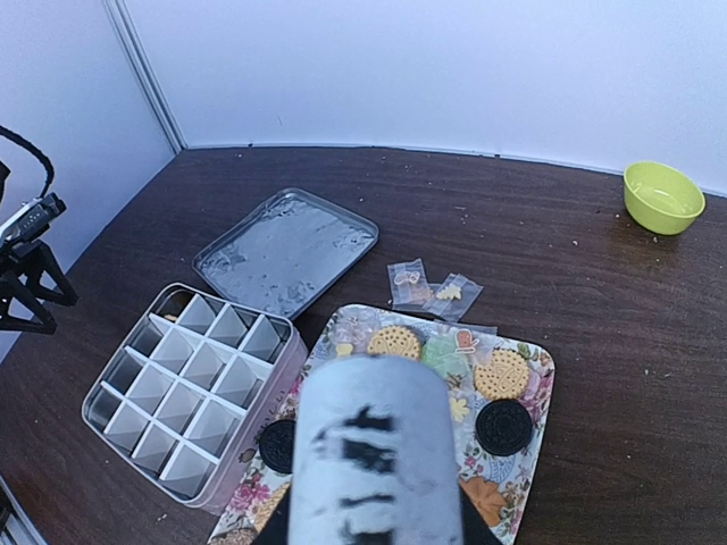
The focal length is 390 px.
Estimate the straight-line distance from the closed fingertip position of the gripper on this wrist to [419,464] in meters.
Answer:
0.030

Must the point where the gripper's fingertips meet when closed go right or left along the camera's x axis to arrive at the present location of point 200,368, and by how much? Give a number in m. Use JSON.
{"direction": "left", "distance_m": 0.157}

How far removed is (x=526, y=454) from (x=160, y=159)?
0.888 metres

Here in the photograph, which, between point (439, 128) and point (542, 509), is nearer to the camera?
point (542, 509)

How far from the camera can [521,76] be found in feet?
1.491

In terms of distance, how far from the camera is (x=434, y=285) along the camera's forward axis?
0.393 m

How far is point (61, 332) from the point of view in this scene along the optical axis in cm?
45.1

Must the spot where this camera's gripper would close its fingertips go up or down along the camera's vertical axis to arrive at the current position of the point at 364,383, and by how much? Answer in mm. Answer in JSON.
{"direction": "up", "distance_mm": 30}

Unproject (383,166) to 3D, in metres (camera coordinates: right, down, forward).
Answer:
(0.021, -0.155, 0.565)

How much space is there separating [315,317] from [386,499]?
341 mm

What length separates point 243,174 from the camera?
62.9 cm

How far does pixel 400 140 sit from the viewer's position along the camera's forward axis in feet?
1.996

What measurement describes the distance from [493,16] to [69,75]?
741mm

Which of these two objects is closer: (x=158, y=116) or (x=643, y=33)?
(x=643, y=33)

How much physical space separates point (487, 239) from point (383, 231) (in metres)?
0.125

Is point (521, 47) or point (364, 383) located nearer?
point (364, 383)

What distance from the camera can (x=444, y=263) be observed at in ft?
1.357

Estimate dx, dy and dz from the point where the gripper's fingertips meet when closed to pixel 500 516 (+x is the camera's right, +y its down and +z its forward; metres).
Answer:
(0.093, 0.124, 0.137)

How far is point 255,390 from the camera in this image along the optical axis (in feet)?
1.043

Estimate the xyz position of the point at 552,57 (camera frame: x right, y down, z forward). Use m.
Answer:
(0.242, -0.281, 0.416)

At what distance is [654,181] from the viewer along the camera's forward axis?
1.323 ft

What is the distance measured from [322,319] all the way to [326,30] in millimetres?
430

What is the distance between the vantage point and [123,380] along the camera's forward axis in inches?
13.24

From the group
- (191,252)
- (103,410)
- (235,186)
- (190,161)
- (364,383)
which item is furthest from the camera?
(190,161)

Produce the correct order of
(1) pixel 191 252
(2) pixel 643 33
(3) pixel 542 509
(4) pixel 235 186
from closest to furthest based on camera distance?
(3) pixel 542 509 → (2) pixel 643 33 → (1) pixel 191 252 → (4) pixel 235 186

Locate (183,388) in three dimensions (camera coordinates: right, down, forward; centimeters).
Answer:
(-16.7, 10.7, 30.8)

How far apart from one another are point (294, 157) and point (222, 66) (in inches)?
9.26
